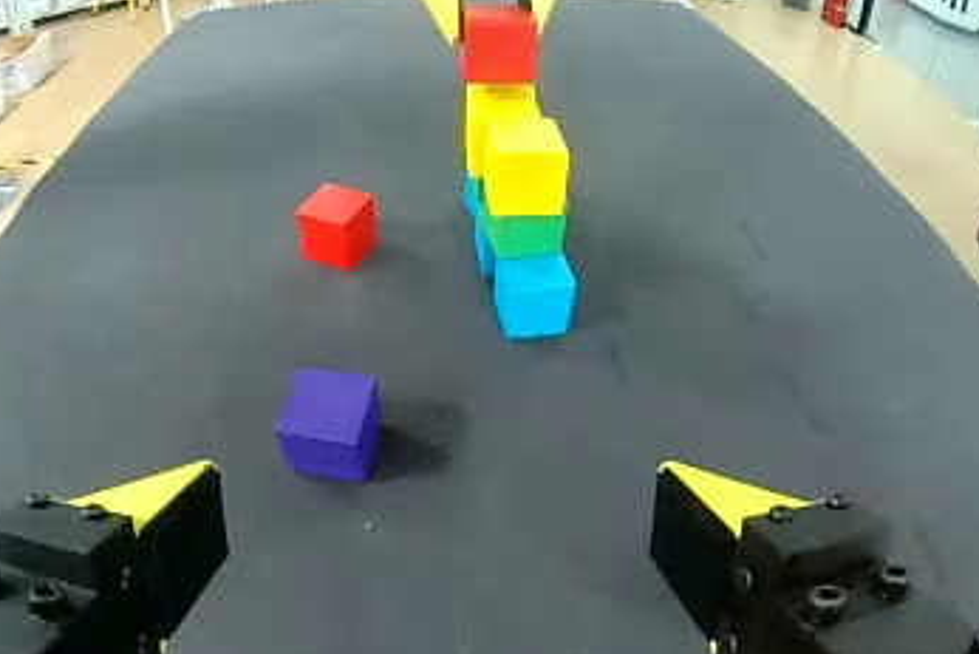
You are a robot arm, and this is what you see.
What's the camera's distance to the blue cube at <539, 284>? Tell me briefly.
I'd estimate 25.6 cm.
Set the gripper width for the blue cube at <539, 284>: how wide is it? Tell me briefly.
Somewhere near 3.5 cm.
Planning a pinch grasp on the red cube at <338, 219>: how wide is it? Tell me briefly.
My estimate is 3.9 cm.
Is the yellow cube at <527, 154> more than 2 cm in width? (yes/no)
yes
